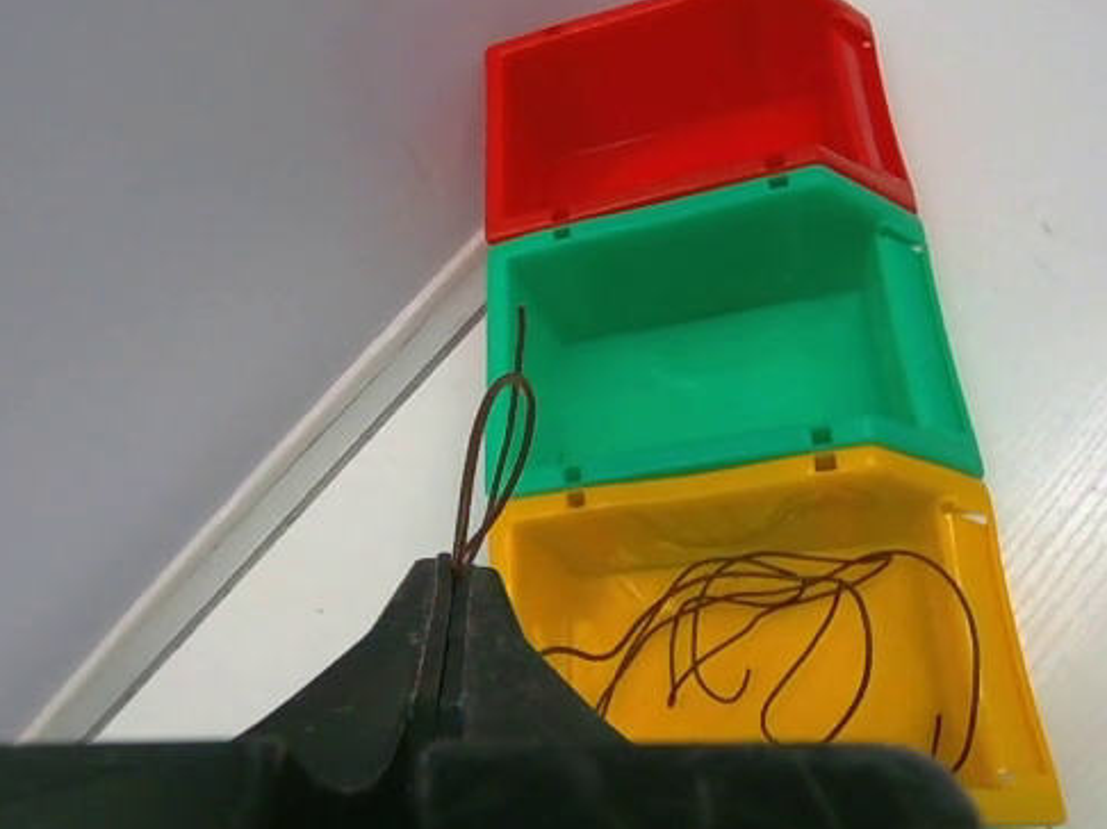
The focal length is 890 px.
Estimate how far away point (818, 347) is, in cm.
39.6
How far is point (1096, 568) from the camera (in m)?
0.33
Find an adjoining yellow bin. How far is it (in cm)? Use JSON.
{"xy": [586, 559], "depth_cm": 37.2}
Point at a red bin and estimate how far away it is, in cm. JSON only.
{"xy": [739, 76], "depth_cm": 43.9}
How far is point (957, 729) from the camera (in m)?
0.30
